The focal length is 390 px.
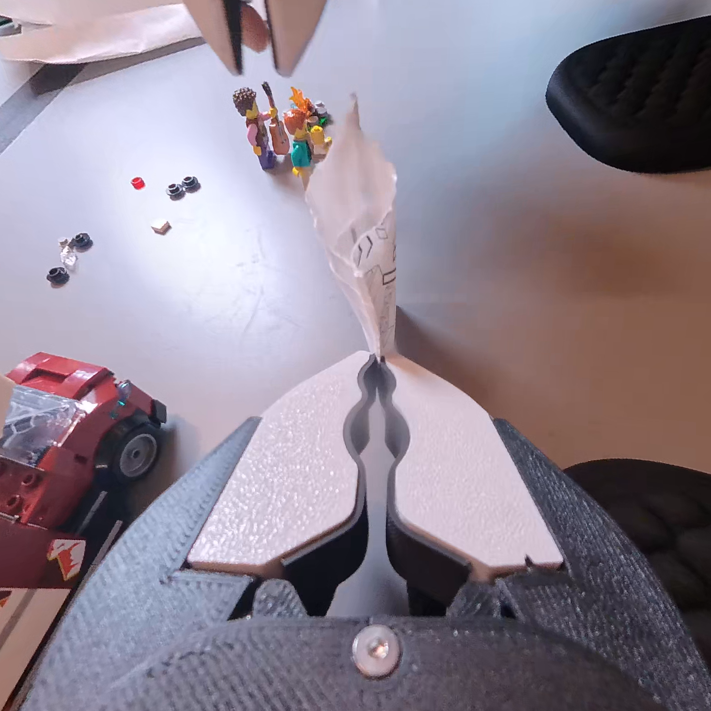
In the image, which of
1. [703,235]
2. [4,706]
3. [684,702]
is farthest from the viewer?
[703,235]

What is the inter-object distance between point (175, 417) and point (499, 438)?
0.150 m

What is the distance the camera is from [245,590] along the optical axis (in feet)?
0.193

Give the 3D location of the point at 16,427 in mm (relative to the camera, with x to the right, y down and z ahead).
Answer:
(-108, 24, 130)

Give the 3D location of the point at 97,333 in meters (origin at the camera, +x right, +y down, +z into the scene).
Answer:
(-0.135, -0.010, 0.217)

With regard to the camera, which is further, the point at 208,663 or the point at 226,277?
the point at 226,277

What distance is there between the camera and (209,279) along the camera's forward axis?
0.748ft

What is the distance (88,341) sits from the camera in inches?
8.45

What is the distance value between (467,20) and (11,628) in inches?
19.16

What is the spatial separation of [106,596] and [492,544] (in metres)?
0.061

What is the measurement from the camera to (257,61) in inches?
14.42

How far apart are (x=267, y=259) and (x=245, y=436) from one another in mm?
160

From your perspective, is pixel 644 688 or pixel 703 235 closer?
pixel 644 688

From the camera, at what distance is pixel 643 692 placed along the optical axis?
4.4 centimetres

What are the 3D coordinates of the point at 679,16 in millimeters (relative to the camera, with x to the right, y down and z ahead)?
(257, -266, 313)

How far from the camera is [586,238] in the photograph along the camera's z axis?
206 millimetres

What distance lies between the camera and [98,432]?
0.146m

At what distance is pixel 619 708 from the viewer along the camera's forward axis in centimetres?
4.0

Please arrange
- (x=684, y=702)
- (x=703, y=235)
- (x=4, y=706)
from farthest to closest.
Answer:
1. (x=703, y=235)
2. (x=4, y=706)
3. (x=684, y=702)

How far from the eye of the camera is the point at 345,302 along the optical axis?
0.205m

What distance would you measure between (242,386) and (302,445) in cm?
10.8

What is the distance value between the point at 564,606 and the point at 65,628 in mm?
72
